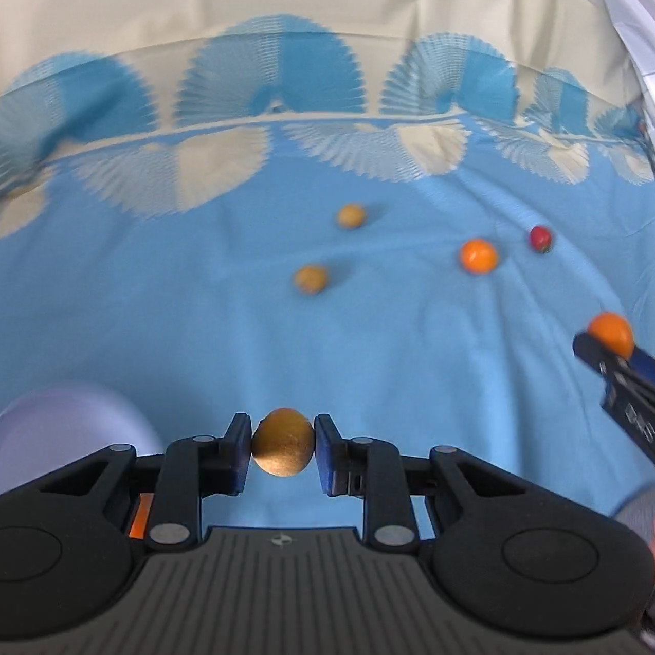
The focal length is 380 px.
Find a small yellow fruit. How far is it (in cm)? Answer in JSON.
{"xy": [285, 435], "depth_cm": 12.5}
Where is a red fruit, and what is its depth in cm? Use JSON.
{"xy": [539, 236], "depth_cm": 36.8}
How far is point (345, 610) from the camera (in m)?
0.044
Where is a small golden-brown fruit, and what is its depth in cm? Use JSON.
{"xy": [350, 217], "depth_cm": 37.9}
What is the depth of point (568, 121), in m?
0.540
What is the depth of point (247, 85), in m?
0.439
